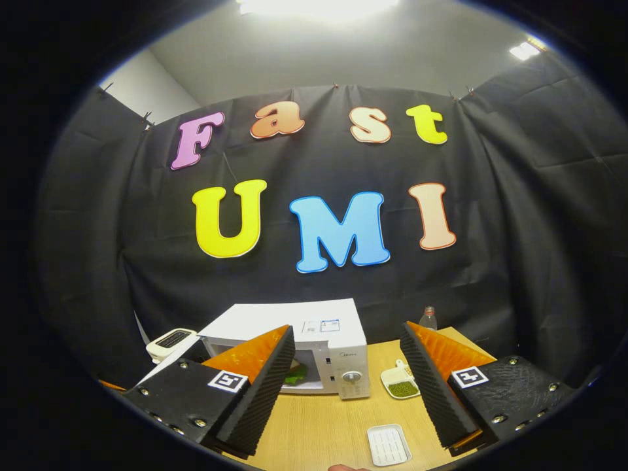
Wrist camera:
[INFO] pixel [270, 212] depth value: 729 mm
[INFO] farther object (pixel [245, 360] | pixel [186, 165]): Pixel [186, 165]
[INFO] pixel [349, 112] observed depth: 736 mm
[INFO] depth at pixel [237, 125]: 739 mm
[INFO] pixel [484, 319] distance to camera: 600 mm
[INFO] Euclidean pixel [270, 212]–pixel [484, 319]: 1017 mm
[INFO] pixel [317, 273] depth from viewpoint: 718 mm
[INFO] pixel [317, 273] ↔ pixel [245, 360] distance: 633 mm
